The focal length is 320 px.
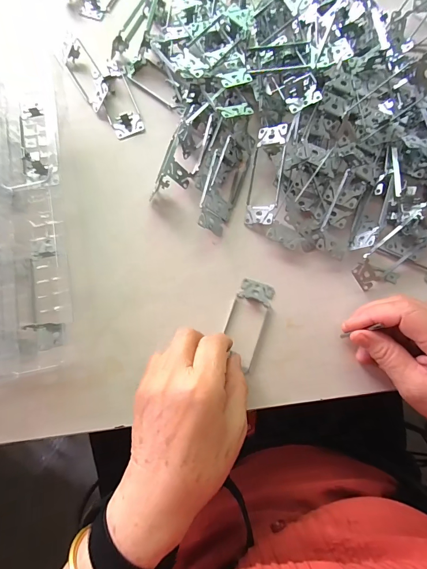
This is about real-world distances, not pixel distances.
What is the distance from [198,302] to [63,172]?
204 mm

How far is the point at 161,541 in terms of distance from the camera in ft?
0.695

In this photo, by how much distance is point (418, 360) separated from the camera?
0.879ft

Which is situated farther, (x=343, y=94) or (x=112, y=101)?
(x=112, y=101)

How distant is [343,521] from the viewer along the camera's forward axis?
0.852 ft

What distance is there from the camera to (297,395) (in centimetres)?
31.0

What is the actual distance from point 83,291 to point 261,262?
0.182 metres

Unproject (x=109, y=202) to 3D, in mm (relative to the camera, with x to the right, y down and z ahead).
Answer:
(-114, -90, 355)

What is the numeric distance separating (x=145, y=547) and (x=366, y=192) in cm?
36.1

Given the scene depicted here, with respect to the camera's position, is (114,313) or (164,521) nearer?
(164,521)

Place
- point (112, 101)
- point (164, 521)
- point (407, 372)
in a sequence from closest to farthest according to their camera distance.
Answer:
point (164, 521) < point (407, 372) < point (112, 101)

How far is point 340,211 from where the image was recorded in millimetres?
342

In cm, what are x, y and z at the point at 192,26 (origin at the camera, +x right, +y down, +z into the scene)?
(-2.4, -29.7, 37.1)

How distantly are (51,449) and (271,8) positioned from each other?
113.2cm

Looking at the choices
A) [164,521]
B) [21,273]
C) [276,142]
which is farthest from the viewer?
[276,142]

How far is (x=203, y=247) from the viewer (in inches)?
13.65

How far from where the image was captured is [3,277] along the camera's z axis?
29.1 centimetres

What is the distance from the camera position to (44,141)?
35.2 centimetres

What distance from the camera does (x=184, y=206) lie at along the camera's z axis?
0.358 metres

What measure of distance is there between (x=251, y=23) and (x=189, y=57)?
8.8cm

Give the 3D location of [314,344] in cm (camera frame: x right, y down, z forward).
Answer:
(10.0, 5.9, 32.1)

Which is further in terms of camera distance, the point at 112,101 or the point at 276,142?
the point at 112,101

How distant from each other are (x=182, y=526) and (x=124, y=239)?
256 millimetres
